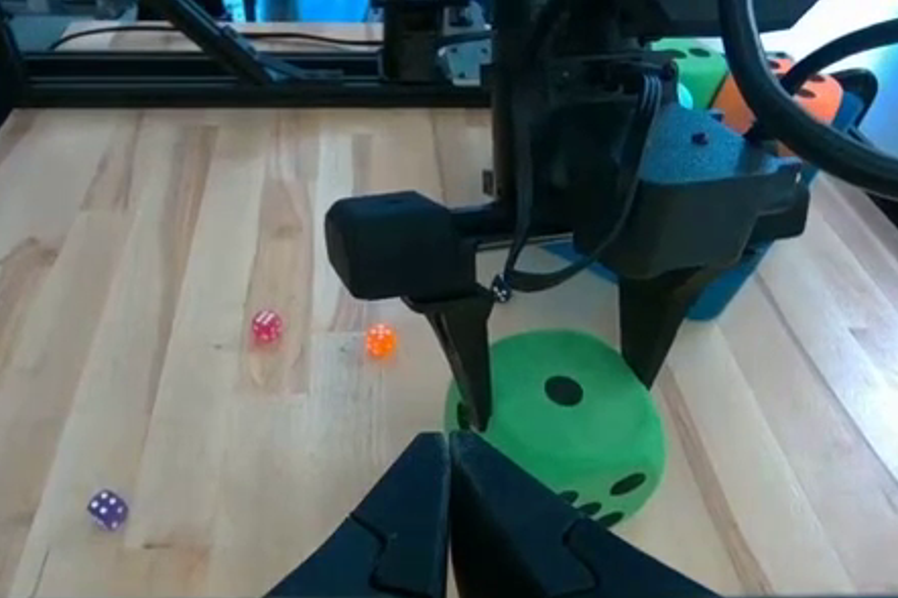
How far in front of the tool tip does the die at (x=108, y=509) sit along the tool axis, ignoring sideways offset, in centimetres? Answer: 17.4 centimetres
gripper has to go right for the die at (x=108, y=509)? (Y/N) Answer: N
